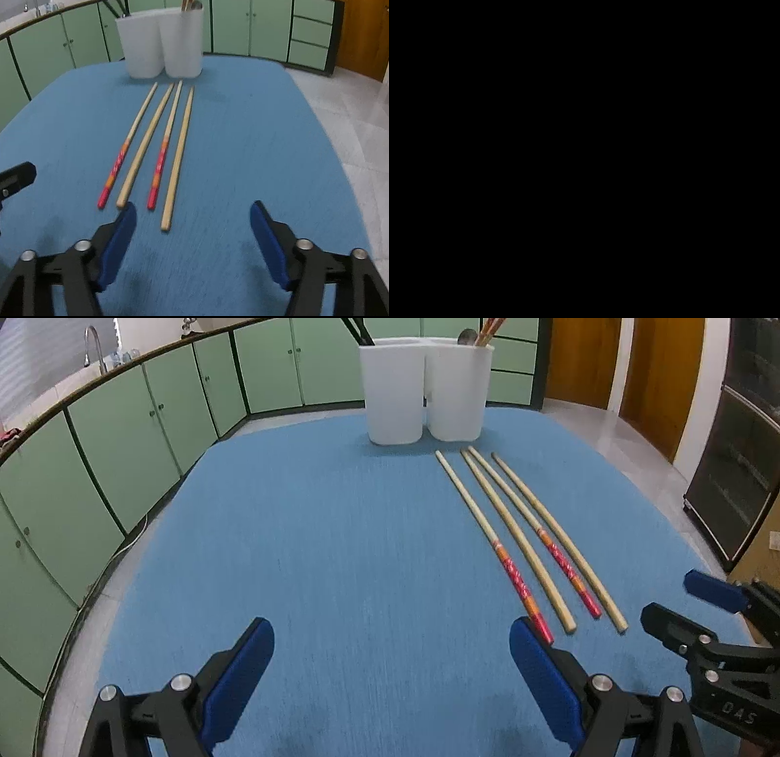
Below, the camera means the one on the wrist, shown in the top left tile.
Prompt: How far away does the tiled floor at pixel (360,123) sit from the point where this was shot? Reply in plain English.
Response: It's about 103.0cm away.

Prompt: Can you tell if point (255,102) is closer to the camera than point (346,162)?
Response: Yep.

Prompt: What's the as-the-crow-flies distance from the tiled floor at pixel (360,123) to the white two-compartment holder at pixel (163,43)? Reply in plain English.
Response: The distance is about 137.9cm.

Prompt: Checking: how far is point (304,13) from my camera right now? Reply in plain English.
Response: 120.2cm from the camera.

